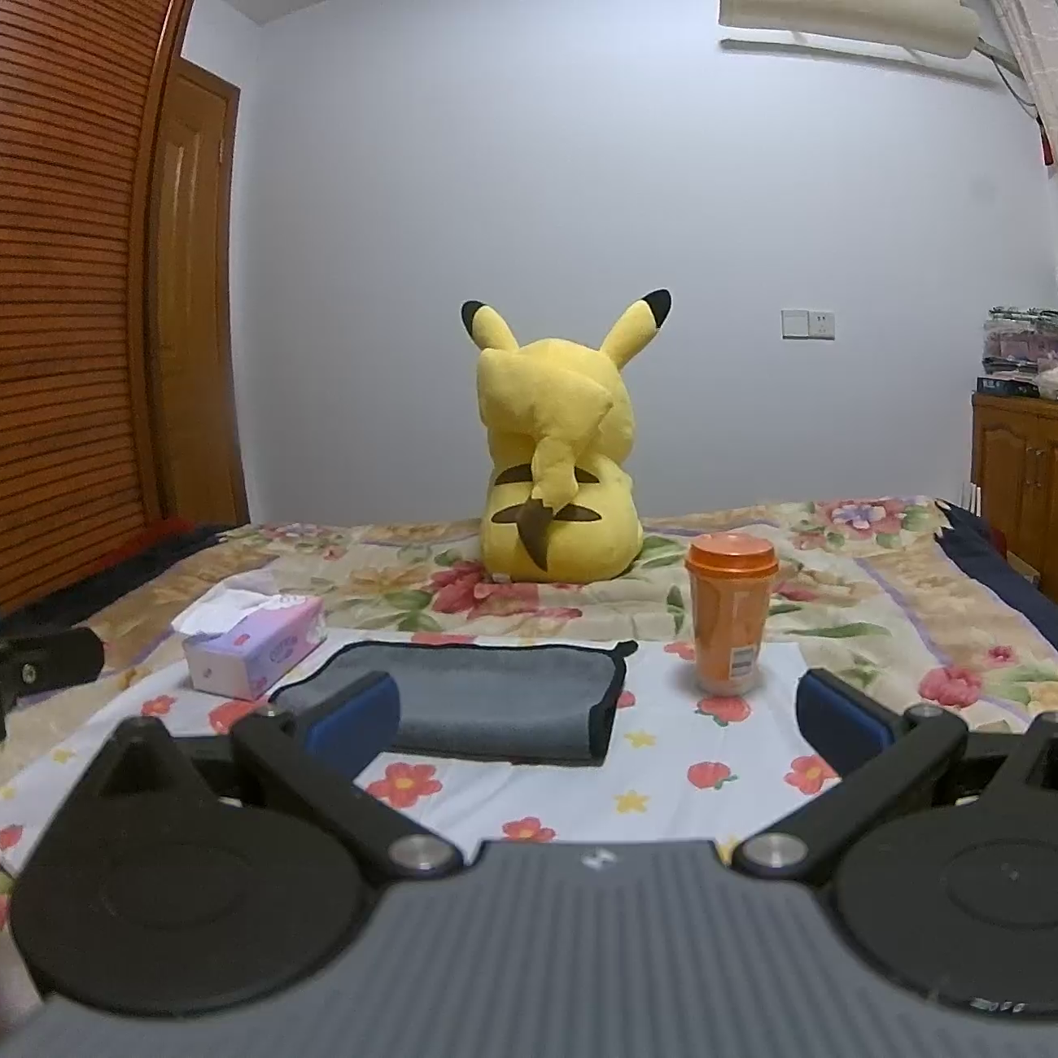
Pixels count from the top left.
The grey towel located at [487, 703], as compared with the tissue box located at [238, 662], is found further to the right in the image.
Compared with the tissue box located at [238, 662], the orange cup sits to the right in the photo.
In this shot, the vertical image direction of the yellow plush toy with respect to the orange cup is up.
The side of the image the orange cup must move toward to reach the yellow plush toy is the left.
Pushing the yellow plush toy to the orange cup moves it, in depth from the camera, closer
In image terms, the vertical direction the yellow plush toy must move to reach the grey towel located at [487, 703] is down.
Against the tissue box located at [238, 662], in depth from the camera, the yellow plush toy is farther.
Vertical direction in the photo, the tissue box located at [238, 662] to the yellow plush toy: up.
